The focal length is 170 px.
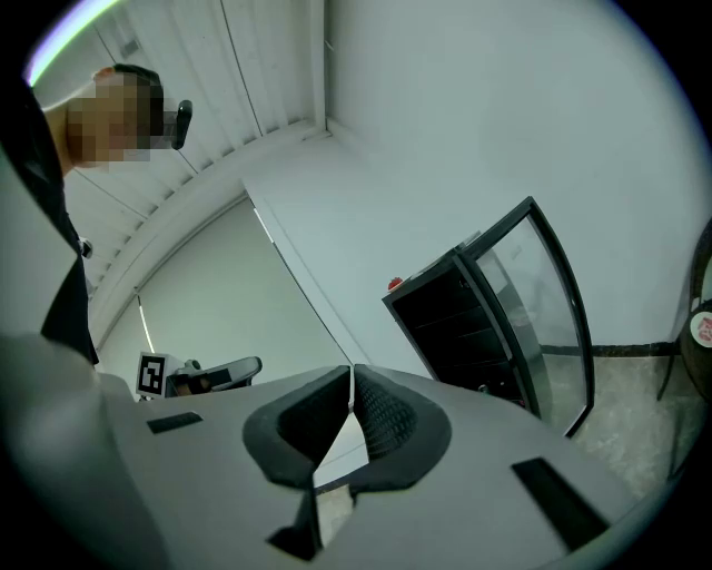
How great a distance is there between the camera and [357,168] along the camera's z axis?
1.31 meters

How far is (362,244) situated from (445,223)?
61.1 cm

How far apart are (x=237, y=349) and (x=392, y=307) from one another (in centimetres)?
126.7

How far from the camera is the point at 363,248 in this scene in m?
1.16

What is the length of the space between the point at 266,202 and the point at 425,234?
1288 mm

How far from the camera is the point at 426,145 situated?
31.72 inches

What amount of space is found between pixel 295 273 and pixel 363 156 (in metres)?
1.21

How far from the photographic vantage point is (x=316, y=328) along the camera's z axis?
1.22 m

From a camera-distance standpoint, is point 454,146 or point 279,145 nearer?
point 454,146

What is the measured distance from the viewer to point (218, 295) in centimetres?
119.2

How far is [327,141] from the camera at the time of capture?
1.38 m

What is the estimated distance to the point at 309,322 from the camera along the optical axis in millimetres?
1224

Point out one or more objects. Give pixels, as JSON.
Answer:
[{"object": "fridge", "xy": [456, 323]}]

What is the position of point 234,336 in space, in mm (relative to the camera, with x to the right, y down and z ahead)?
(-984, 430, 1149)

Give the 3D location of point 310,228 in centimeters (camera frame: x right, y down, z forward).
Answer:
(-33.1, -40.2, 117.6)

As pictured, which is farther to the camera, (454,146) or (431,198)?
(431,198)

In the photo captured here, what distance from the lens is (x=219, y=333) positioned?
114.0 centimetres

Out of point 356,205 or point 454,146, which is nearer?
point 454,146
